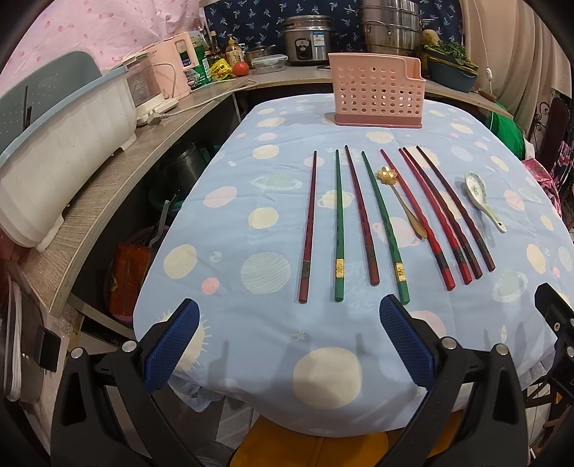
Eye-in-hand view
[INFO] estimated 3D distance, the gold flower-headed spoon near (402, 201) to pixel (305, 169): 14.1 cm
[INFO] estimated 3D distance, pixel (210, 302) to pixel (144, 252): 33.6 cm
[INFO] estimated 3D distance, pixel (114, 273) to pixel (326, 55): 108.5 cm
